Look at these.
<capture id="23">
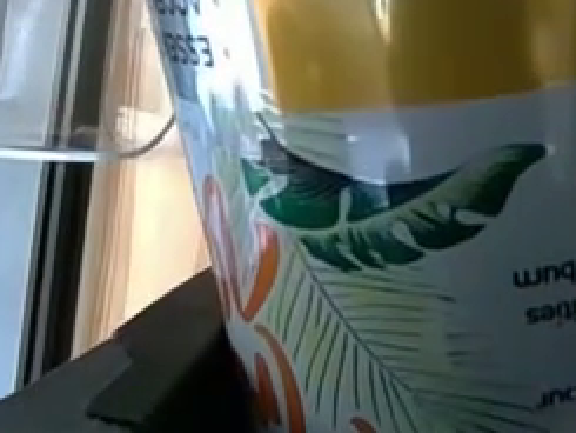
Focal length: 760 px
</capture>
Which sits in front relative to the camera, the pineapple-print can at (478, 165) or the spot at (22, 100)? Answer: pineapple-print can at (478, 165)
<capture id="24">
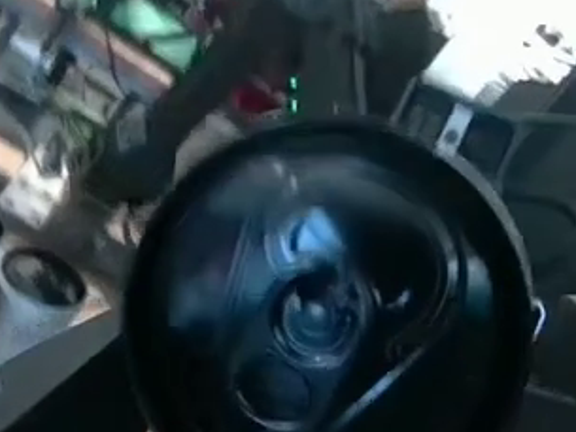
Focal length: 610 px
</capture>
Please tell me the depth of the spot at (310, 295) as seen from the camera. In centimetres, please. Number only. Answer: 9.0
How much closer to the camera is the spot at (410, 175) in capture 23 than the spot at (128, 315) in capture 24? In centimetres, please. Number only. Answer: 3.1
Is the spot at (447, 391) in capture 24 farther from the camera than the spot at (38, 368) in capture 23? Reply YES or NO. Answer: NO
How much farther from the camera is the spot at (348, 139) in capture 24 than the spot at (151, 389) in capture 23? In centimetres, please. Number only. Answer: 2.1
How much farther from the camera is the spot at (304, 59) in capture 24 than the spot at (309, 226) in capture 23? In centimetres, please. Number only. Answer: 40.2
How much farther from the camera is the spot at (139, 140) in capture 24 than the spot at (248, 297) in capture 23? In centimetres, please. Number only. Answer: 54.7
